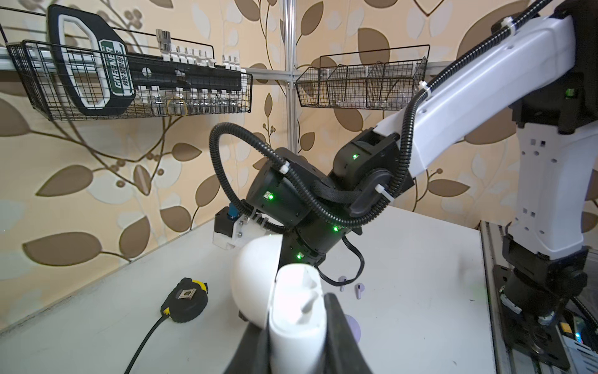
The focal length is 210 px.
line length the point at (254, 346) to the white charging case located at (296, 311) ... 16 mm.
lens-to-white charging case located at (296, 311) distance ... 72 mm.
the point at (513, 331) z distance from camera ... 344 mm.
